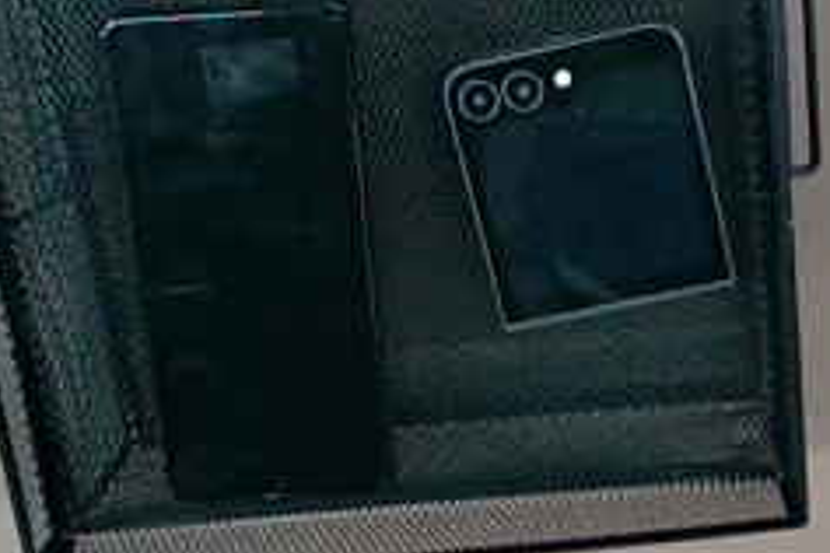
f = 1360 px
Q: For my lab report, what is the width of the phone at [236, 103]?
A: 2.8 inches
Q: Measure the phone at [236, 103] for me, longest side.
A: 6.2 inches
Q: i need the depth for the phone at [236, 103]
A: 15.8 inches
